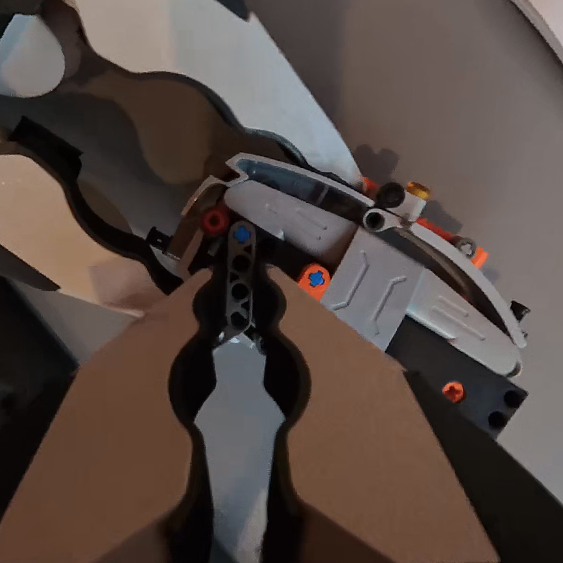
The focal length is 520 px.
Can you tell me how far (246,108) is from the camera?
142 mm

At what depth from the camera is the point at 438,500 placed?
0.07 m

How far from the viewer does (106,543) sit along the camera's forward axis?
0.206 feet

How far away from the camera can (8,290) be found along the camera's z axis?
221 mm

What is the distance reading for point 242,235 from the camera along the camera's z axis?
14.8cm

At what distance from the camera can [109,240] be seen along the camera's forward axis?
148mm
